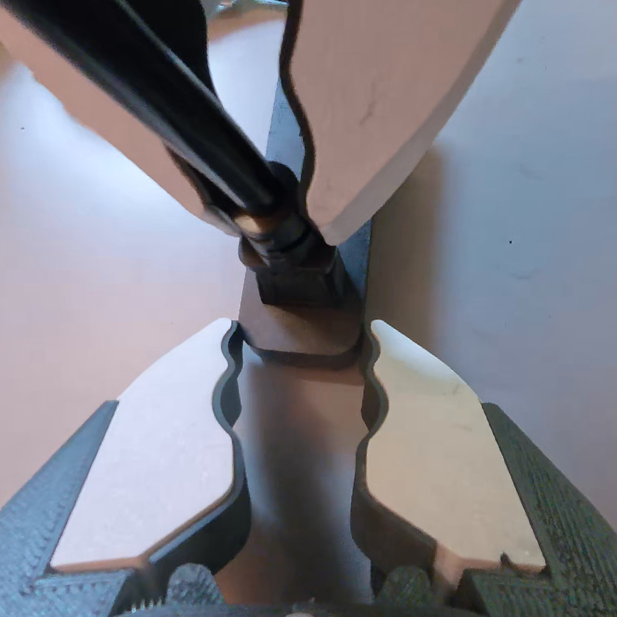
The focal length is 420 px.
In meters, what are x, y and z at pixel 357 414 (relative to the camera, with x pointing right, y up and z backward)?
(0.017, -0.037, -0.138)

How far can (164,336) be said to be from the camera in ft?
0.508

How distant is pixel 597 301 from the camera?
0.144m

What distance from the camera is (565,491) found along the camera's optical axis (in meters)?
0.071

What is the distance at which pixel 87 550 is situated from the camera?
0.059 meters

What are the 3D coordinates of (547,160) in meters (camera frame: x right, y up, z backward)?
(0.089, 0.053, -0.164)

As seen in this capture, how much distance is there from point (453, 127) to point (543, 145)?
3.4 centimetres

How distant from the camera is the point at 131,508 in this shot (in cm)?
6.5

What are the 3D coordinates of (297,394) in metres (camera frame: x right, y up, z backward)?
(-0.004, -0.031, -0.143)

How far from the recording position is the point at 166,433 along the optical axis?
8.1 cm

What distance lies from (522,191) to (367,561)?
14.0 cm

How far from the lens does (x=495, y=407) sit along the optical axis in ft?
0.298

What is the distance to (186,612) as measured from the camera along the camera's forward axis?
48mm

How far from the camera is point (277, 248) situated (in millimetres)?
93
